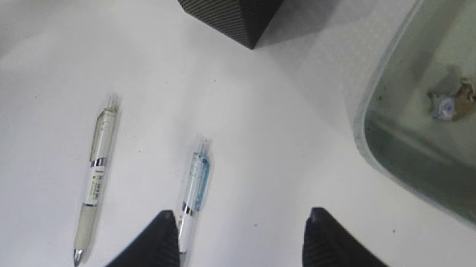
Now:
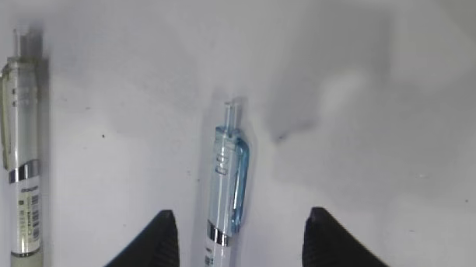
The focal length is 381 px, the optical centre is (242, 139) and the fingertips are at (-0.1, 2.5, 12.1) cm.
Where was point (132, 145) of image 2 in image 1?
[152, 157]
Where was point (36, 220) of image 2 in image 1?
[98, 188]
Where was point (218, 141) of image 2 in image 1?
[193, 159]
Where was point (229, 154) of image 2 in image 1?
[198, 166]
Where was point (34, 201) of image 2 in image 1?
[100, 178]
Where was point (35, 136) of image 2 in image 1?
[107, 147]
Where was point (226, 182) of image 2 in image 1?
[195, 180]
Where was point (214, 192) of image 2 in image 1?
[188, 185]
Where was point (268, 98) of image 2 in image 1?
[222, 140]
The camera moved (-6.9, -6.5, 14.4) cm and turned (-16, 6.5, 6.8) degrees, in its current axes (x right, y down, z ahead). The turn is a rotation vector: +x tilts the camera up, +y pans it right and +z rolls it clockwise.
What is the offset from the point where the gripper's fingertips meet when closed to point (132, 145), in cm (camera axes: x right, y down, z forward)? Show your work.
Match in image 1: (152, 157)
Lens distortion: small
Without the rotation = (152, 157) rotated by (16, -6.5, -6.8) degrees = (99, 62)
Parallax in y = 62 − 145 = -83 px
Pixels from centre = 62 − 139 = -77 px
Depth = (focal length × move down − pixels from centre × move ahead) ÷ parallax = (381 × (-6.5) − (-77) × 14.4) ÷ (-83) = (-2476.5 − (-1108.8)) ÷ (-83) = -1367.7 ÷ (-83) = 16.5 cm
Right of the camera = (x − centre x) × depth ÷ focal length = (132 − 242) × 16.5 ÷ 381 = -4.8 cm
Down from the camera = (y − centre y) × depth ÷ focal length = (145 − 139) × 16.5 ÷ 381 = 0.3 cm
From the fingertips = (right, down, depth) − fingertips = (-4.8, 0.3, 16.5) − (-0.1, 2.5, 12.1) = (-4.7, -2.2, 4.4) cm
Between the fingers? no
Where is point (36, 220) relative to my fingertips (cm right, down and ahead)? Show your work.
Match in image 1: (98, 188)
Lens distortion: small
Without the rotation = (98, 188) rotated by (16, -6.5, -6.8) degrees = (47, 101)
Parallax in y = 101 − 220 = -119 px
Pixels from centre = 101 − 139 = -38 px
Depth = (focal length × move down − pixels from centre × move ahead) ÷ parallax = (381 × (-6.5) − (-38) × 14.4) ÷ (-119) = (-2476.5 − (-547.2)) ÷ (-119) = -1929.3 ÷ (-119) = 16.2 cm
Right of the camera = (x − centre x) × depth ÷ focal length = (36 − 242) × 16.2 ÷ 381 = -8.8 cm
Down from the camera = (y − centre y) × depth ÷ focal length = (220 − 139) × 16.2 ÷ 381 = 3.4 cm
From the fingertips = (right, down, depth) − fingertips = (-8.8, 3.4, 16.2) − (-0.1, 2.5, 12.1) = (-8.7, 0.9, 4.1) cm
Between the fingers? no
